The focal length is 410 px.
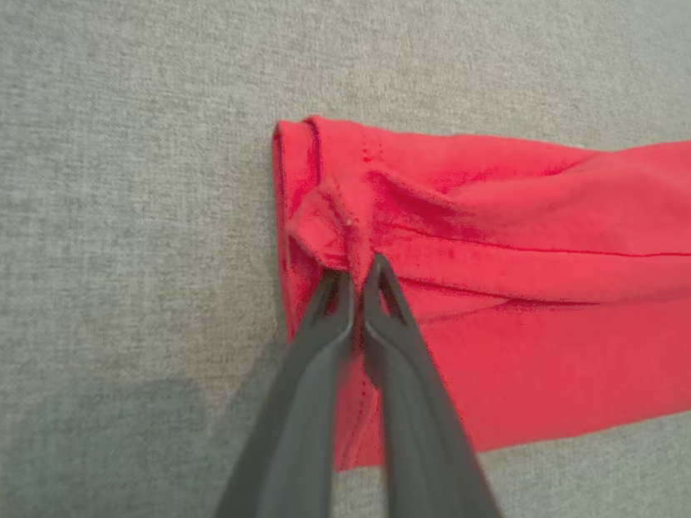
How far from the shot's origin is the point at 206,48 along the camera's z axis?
4.79 inches

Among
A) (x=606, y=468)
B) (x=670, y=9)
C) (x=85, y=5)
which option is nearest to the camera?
(x=85, y=5)

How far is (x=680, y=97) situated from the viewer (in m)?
0.227

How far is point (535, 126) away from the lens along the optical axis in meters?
0.169

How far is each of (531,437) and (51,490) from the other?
13.8 cm

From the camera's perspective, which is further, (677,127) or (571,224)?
(677,127)

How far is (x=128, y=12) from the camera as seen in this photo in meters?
0.115

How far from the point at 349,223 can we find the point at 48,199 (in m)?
0.074

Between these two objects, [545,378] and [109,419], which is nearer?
[109,419]

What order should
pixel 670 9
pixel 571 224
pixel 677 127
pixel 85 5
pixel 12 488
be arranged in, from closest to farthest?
pixel 12 488 < pixel 85 5 < pixel 571 224 < pixel 677 127 < pixel 670 9

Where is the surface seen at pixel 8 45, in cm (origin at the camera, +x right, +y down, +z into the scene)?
(-8.8, -5.6, 10.1)

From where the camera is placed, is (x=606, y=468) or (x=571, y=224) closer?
(x=571, y=224)

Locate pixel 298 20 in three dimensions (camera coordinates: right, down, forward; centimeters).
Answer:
(-1.6, -8.2, 13.7)

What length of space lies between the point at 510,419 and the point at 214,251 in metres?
0.108

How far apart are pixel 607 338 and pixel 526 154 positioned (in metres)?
0.076

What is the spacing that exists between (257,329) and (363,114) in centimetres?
7.9

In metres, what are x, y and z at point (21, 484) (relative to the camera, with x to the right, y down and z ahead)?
(-0.071, 0.049, 0.088)

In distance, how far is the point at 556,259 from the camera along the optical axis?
12.9cm

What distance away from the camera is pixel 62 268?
0.097 meters

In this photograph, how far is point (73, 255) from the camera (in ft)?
0.322

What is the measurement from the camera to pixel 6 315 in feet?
0.300

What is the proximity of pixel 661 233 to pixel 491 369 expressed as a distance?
8.1 centimetres

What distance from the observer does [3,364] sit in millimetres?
90
